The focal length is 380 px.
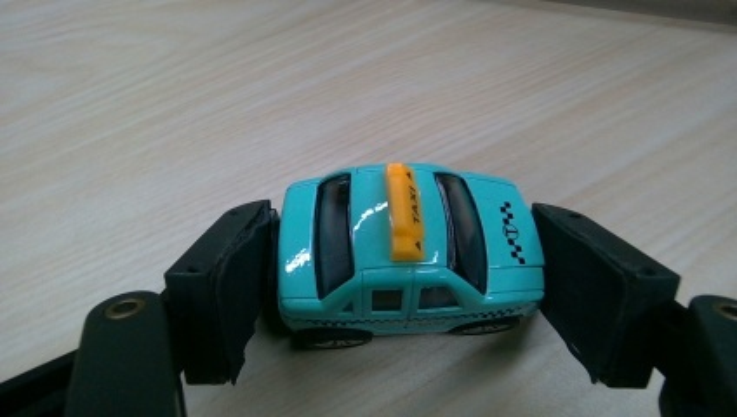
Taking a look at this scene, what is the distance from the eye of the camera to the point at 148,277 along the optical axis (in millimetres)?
105

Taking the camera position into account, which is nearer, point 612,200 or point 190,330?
point 190,330

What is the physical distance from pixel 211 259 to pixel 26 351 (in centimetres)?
7.2

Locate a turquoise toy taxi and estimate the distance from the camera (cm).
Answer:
(409,252), 7.0 cm

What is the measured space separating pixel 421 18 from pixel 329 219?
0.382 ft

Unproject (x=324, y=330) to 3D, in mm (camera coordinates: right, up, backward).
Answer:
(-9, -27, -81)

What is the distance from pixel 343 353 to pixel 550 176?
0.085m

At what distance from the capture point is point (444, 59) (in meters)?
0.146

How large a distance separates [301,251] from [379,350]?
0.037 m

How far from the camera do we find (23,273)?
105 millimetres

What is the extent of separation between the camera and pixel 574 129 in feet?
0.432

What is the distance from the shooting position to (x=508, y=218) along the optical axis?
0.083m

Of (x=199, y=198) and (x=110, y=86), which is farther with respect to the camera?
(x=110, y=86)

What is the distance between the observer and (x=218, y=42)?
148 millimetres

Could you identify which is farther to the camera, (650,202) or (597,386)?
(650,202)

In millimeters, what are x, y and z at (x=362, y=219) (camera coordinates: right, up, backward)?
(-1, -2, -76)

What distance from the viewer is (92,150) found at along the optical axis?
0.124 meters

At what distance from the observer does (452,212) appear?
3.18 inches
